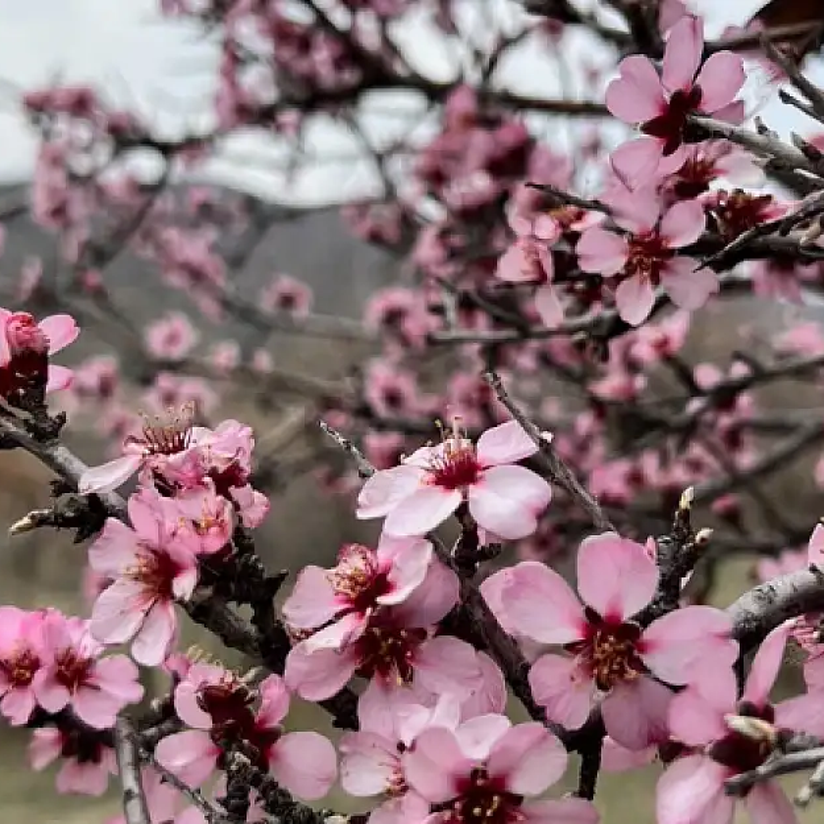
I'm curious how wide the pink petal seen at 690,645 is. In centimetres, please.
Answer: approx. 1.3 centimetres
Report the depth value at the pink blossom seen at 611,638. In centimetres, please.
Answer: approx. 18.4 centimetres
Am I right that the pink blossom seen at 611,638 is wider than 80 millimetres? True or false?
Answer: false
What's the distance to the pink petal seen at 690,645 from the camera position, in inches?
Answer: approx. 6.9 inches
